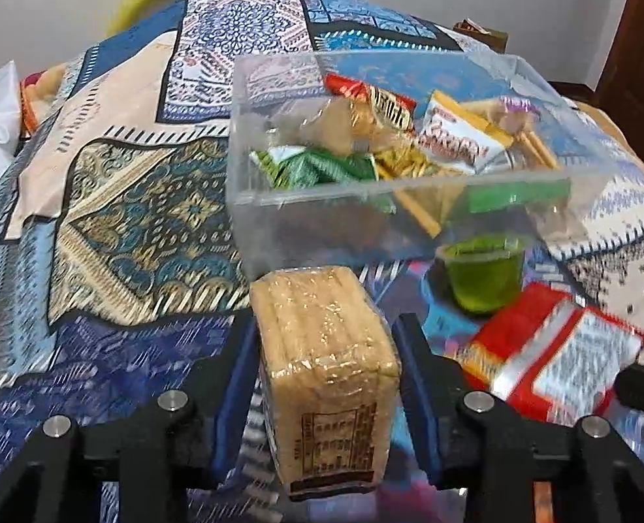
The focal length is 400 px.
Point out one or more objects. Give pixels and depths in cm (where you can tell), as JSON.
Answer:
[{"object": "clear plastic bin", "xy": [393, 219]}, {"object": "patterned bedspread", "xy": [119, 219], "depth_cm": 28.2}, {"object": "green jelly cup", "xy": [484, 275], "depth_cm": 20.4}]

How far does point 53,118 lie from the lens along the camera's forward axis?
15.51 inches

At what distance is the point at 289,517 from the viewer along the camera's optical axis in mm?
146

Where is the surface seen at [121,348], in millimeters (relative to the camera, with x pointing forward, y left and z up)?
(211, 116, -53)

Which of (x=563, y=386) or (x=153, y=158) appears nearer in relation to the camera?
(x=563, y=386)

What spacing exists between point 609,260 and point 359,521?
245 millimetres

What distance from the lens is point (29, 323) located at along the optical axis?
9.05 inches

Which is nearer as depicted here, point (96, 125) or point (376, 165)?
point (376, 165)

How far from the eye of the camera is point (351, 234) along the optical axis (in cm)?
22.3

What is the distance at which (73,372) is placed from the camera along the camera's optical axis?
0.611 feet

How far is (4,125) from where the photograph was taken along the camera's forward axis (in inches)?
21.18

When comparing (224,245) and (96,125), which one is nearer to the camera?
(224,245)

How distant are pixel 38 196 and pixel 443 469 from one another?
34.3 centimetres

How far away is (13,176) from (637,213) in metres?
0.629

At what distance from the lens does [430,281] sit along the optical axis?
0.239 meters

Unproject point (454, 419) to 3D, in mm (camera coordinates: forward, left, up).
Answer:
(75, -27, -33)

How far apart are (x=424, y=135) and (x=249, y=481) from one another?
0.221 metres

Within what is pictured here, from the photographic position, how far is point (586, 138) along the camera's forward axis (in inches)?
9.30
